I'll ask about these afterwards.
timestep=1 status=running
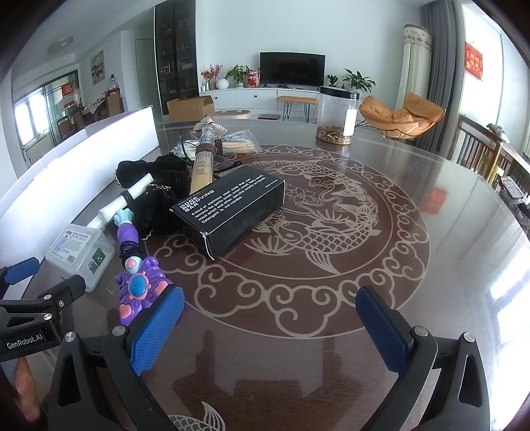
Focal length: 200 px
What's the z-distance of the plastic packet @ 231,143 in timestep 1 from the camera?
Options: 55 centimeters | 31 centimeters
31 centimeters
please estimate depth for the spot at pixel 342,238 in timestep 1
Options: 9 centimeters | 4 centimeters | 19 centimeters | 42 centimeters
19 centimeters
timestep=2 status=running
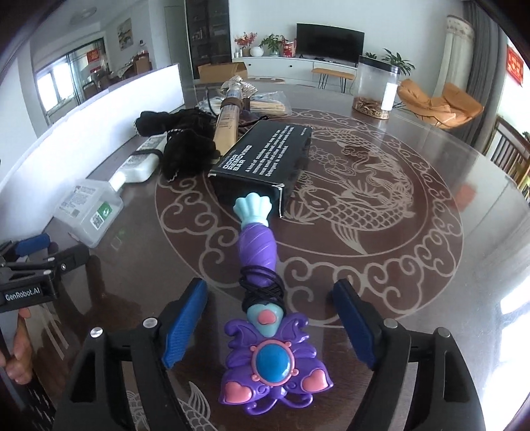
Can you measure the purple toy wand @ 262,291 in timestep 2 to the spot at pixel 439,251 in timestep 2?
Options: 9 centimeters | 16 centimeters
16 centimeters
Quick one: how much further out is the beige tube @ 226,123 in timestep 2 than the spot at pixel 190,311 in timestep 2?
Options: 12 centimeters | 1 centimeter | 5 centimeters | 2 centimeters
12 centimeters
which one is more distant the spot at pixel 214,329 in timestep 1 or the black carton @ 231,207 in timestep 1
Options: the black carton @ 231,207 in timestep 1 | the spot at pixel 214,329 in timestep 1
the black carton @ 231,207 in timestep 1
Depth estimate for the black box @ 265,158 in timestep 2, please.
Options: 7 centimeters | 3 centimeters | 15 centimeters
15 centimeters
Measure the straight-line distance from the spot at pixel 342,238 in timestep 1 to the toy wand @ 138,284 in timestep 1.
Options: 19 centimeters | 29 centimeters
19 centimeters
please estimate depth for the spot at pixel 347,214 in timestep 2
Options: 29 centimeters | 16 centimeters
16 centimeters
